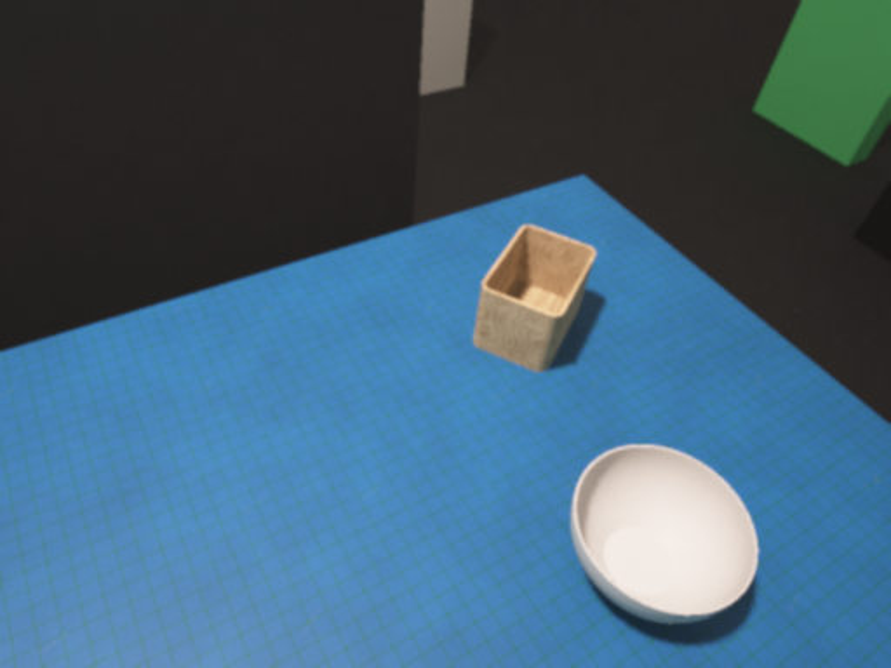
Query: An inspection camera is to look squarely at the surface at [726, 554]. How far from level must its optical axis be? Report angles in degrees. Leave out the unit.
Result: 26
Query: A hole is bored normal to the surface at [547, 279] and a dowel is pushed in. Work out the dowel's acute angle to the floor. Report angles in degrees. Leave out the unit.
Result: 0
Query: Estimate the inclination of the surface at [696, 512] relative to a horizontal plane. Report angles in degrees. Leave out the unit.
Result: 58
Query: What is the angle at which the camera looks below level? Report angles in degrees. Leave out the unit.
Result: 47
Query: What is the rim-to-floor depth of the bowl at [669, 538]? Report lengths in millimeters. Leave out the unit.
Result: 49
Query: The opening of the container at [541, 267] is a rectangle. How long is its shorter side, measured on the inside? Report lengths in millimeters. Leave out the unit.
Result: 57
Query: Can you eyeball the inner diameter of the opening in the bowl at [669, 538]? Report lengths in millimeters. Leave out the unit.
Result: 97
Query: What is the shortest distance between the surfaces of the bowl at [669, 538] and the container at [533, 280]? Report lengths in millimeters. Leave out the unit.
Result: 103
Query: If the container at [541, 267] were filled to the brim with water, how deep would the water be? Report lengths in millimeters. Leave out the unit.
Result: 57
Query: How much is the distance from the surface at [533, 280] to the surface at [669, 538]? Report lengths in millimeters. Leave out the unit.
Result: 235
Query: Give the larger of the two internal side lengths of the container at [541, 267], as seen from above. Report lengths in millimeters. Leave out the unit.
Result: 83
